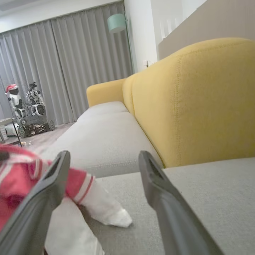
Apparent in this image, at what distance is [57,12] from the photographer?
3318 millimetres

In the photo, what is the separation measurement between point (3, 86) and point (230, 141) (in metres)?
4.27

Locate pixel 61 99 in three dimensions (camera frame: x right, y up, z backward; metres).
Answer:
(-1.419, 0.607, -3.683)

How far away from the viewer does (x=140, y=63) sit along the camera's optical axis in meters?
2.76

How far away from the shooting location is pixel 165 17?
1.74m

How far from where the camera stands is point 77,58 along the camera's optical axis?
355.6 centimetres

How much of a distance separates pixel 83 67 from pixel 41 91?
102.6 cm

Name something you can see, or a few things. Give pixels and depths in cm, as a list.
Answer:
- garment (10,184): 18.1 cm
- yellow backrest (201,99): 53.4 cm

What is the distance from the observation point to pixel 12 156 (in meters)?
0.21

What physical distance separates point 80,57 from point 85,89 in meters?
0.62

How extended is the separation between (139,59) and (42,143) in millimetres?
1945

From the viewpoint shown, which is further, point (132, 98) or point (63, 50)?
point (63, 50)

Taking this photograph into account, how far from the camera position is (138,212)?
11.71 inches

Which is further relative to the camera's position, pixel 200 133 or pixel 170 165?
pixel 170 165

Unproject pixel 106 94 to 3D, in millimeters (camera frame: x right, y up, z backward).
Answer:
(-347, 531, -2872)

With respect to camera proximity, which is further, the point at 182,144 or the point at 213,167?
the point at 182,144

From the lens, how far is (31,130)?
309.1 cm

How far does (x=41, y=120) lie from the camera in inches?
130.57
